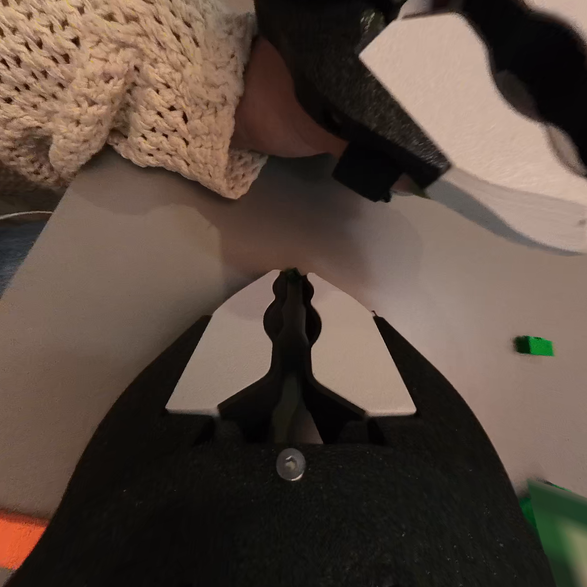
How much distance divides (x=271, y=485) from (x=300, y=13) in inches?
4.48

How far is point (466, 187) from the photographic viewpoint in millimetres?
71

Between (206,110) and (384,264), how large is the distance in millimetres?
131

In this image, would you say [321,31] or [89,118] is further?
[89,118]

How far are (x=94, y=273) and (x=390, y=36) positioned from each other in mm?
162

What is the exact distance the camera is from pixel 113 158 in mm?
150

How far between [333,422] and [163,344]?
102 mm

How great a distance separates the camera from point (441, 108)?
6.7cm

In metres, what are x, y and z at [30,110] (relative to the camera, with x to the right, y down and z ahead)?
(-0.140, -0.097, 0.131)

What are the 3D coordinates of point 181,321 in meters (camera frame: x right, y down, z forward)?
(-0.062, 0.016, 0.136)

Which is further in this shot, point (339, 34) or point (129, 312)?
point (129, 312)

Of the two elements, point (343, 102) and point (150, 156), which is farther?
point (150, 156)

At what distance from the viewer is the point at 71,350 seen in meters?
0.125

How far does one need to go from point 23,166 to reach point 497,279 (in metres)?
0.330

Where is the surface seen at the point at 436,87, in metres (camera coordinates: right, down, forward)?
(0.039, -0.056, 0.067)

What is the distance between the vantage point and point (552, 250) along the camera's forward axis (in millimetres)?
82

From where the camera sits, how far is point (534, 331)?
0.165m

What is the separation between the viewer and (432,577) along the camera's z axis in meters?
0.037

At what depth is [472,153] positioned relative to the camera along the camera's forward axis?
68 mm

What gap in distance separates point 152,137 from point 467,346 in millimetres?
221

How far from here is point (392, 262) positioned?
0.162 meters

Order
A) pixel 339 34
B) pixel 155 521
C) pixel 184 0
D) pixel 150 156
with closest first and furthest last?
pixel 155 521
pixel 339 34
pixel 184 0
pixel 150 156

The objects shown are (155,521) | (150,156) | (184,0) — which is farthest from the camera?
(150,156)
